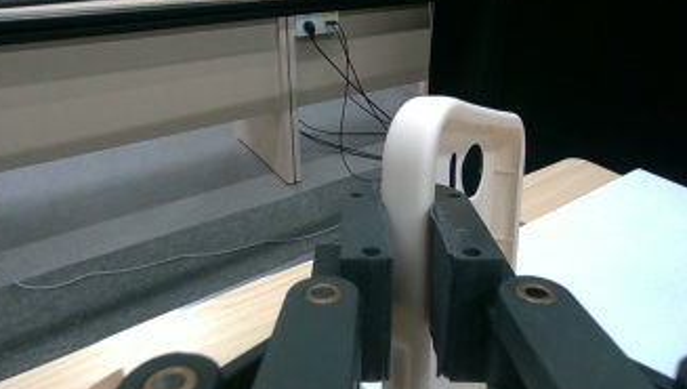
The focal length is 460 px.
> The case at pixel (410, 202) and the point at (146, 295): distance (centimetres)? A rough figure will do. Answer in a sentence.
I'd say 132 cm.
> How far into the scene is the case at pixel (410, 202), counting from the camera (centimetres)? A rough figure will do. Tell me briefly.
Somewhere near 10 cm.
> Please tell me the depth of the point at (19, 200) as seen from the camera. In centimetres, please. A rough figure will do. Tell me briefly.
164 cm.
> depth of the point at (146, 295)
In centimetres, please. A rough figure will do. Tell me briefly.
Around 127 cm.
